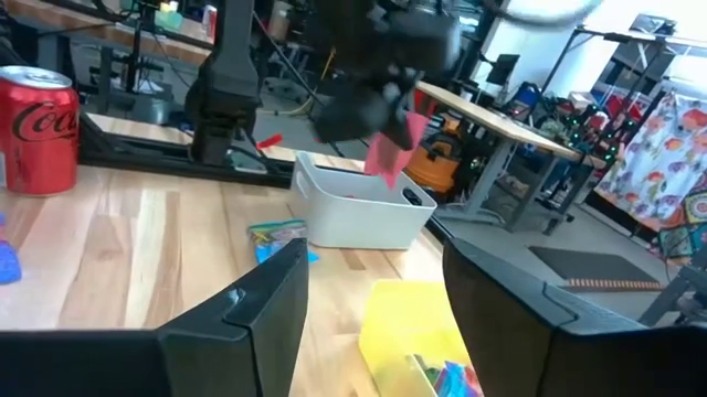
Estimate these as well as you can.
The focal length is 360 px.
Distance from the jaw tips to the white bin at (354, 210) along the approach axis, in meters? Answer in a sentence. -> Moving straight along its axis, the tool tip reaches the level of the white bin at (354, 210) after 0.332 m.
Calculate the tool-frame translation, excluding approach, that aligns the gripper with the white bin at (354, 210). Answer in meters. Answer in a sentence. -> It's 0.010 m left and 0.122 m down in the gripper's frame.
